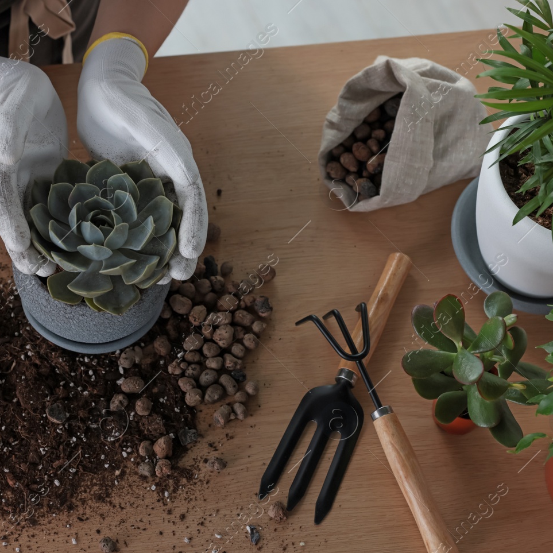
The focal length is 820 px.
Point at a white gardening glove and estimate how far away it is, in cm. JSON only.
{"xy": [139, 135], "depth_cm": 68.6}
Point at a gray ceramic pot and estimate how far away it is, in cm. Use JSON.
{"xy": [85, 318], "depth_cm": 67.3}
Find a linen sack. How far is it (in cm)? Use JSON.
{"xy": [417, 128], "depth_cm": 77.9}
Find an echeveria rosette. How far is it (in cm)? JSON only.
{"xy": [104, 231], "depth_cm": 62.5}
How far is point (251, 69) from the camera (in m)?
0.86
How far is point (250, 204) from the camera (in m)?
0.82
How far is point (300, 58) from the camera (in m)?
0.87
